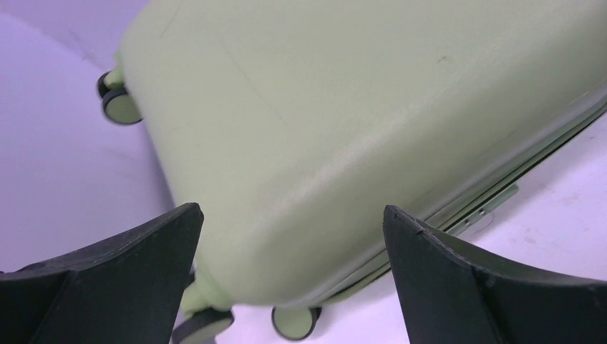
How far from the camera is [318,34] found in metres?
0.243

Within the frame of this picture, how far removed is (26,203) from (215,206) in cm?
27.2

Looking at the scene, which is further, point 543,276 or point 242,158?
point 242,158

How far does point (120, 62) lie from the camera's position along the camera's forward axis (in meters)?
0.376

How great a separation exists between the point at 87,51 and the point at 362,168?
2.010ft

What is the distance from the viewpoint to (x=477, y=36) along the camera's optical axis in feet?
0.635

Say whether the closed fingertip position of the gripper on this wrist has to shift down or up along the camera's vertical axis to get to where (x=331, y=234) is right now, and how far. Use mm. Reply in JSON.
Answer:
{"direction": "down", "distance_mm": 25}

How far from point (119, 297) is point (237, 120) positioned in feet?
0.617

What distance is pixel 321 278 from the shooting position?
0.233m

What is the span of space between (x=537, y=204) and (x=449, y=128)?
225mm

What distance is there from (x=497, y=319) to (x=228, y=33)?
0.294m

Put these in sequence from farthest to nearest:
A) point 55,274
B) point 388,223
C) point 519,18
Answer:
point 519,18, point 388,223, point 55,274

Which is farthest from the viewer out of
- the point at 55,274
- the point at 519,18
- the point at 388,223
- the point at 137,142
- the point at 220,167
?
the point at 137,142

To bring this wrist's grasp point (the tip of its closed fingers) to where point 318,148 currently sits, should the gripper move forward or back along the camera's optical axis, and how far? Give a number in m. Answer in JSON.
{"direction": "forward", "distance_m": 0.071}

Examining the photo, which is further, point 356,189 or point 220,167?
point 220,167

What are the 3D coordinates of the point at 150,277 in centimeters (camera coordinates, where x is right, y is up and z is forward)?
(-5.0, -3.3, 10.1)

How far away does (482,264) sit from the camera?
0.078 metres

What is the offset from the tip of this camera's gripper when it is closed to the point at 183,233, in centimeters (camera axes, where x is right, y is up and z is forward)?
(-4.4, -0.7, -2.1)

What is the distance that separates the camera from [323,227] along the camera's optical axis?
21.9 centimetres

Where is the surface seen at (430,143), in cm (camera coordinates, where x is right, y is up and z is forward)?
(8.5, 2.1, 20.4)

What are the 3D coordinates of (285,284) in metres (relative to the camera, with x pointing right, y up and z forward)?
(-0.012, -0.080, 0.227)

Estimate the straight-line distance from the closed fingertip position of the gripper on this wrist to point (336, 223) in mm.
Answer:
77

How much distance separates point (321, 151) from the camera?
0.219 metres

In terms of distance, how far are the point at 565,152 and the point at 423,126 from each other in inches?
10.17

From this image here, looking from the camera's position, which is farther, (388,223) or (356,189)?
(356,189)

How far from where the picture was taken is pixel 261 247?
222 millimetres

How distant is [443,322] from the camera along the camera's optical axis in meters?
0.086
